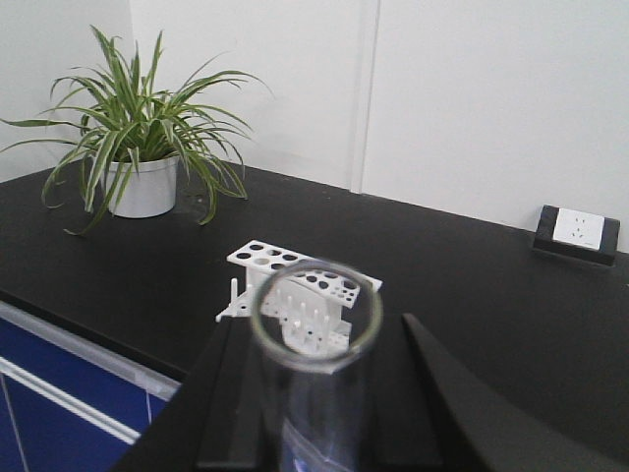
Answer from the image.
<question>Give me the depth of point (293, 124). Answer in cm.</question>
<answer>About 127.5cm.</answer>
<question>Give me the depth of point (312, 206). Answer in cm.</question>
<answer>About 114.7cm.</answer>
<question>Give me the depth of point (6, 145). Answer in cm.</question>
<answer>About 114.9cm.</answer>
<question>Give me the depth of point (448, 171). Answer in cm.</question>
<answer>About 113.4cm.</answer>
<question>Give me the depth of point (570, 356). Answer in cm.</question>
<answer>About 70.5cm.</answer>
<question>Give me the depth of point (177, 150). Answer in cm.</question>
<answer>About 90.6cm.</answer>
